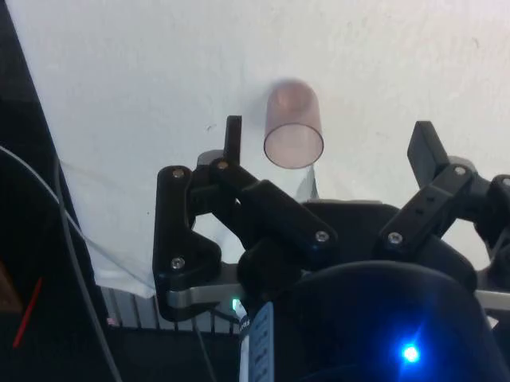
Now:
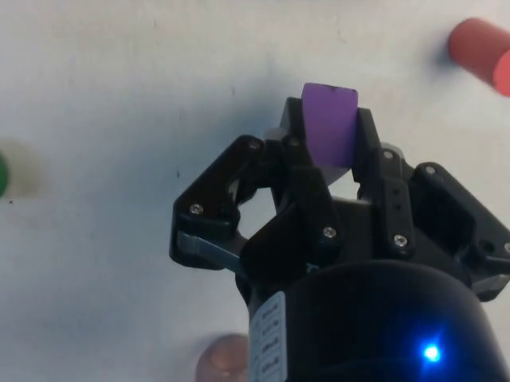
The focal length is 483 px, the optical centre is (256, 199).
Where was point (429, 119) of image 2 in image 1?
out of view
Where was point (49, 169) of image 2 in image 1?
out of view
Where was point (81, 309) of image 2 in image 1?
[188, 44]
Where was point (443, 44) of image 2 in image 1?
out of view
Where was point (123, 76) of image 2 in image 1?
out of view
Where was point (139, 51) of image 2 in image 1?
out of view
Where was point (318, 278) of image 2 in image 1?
on the gripper
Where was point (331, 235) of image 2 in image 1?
moved
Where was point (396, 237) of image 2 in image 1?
moved
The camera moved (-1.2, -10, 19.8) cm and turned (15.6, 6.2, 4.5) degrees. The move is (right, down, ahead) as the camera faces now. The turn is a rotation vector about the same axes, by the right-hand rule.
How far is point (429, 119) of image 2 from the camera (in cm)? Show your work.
Same point in image 1: out of view, so can't triangulate
Depth by eye ≈ 32.8 cm
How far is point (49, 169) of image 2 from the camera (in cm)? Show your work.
Same point in image 1: out of view, so can't triangulate
Depth by eye ≈ 31.9 cm
